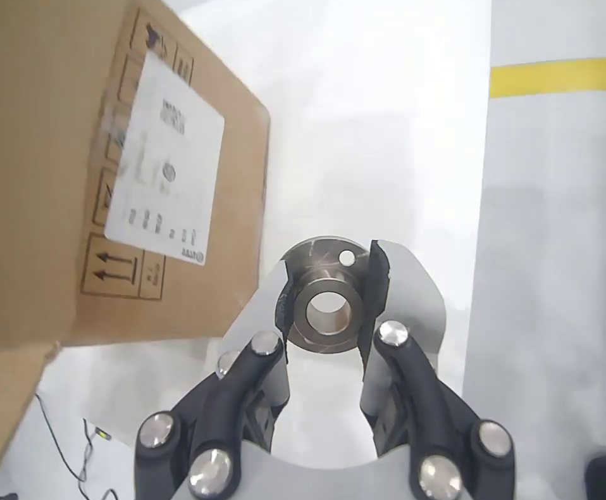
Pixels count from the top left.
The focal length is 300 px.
Camera-to-metal flanged bushing at 318,254 range in inches? Number only. 4.9
i need the depth for pixel 420,250
Measure in inches. Number only. 9.2
What's nearer the camera in this picture, pixel 176,288 or pixel 305,257? pixel 305,257
